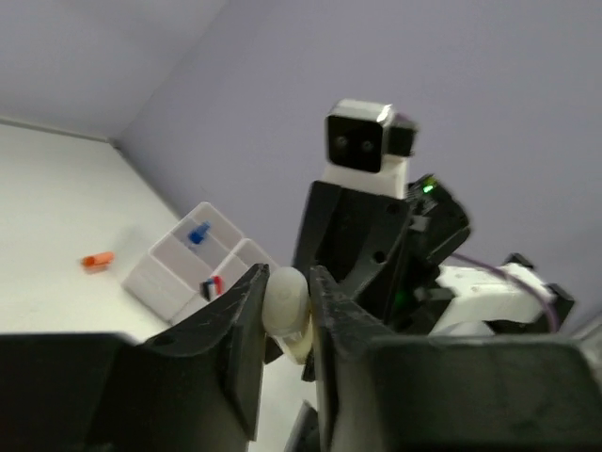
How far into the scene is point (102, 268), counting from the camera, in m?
0.534
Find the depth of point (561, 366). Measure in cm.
3.2
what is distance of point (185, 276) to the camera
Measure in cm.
57.5
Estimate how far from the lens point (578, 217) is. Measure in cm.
71.2
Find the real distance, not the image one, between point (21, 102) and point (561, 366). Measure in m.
0.832
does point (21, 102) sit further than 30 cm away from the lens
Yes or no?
yes
